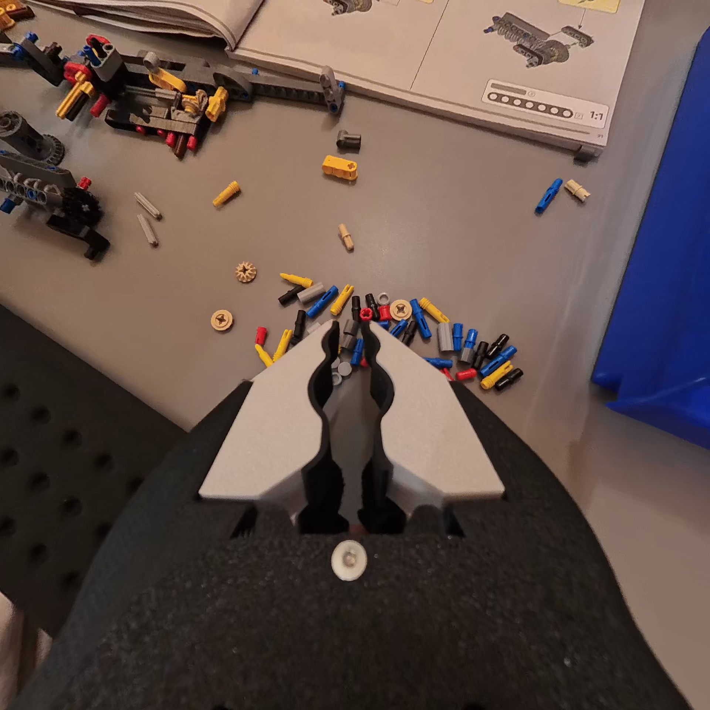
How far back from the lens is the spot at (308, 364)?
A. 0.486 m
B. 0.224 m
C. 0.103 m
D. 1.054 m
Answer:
C
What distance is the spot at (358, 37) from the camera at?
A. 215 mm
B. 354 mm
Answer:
A
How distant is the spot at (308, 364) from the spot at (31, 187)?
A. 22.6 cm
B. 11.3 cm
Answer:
A
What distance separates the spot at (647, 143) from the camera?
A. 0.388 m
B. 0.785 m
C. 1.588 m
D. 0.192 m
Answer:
D
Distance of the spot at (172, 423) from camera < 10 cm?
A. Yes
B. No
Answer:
B
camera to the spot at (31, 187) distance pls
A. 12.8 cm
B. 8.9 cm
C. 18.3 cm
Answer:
C
